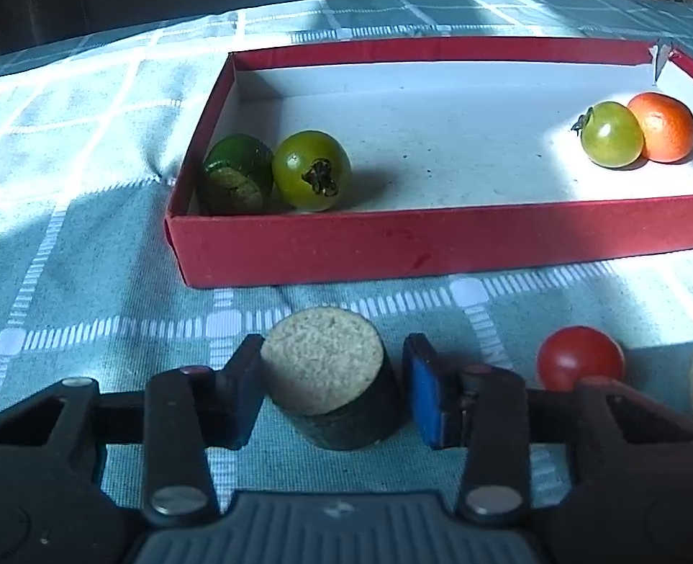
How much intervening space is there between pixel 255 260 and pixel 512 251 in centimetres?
9.5

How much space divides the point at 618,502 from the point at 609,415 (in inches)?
1.03

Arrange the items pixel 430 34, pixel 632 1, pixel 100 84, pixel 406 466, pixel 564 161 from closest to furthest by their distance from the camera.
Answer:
pixel 406 466, pixel 564 161, pixel 100 84, pixel 430 34, pixel 632 1

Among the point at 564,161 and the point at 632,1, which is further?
the point at 632,1

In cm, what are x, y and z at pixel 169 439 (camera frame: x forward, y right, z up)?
(7.7, -2.7, -2.5)

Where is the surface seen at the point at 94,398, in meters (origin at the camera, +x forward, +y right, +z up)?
(0.094, -0.048, -0.023)

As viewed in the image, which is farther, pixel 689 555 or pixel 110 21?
pixel 110 21

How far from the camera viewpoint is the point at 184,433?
0.264 feet

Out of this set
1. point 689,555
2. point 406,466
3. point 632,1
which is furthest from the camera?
point 632,1

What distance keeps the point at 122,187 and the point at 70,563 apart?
0.24 m

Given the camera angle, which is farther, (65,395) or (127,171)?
(127,171)

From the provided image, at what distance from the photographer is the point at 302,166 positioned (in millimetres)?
212

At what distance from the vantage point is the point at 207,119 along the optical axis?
9.77 inches

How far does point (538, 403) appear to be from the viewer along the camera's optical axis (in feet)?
0.32

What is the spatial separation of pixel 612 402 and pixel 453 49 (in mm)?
291

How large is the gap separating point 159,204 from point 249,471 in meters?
0.15

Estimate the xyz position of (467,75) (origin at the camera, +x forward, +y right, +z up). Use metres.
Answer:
(0.328, 0.080, 0.134)

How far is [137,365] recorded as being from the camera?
0.567ft

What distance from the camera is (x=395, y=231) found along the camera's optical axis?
184 millimetres

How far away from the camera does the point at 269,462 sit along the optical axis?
14.8 centimetres

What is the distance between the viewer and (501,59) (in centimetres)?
32.5

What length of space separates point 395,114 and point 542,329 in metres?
0.17

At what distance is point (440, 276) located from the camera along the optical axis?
0.20 metres
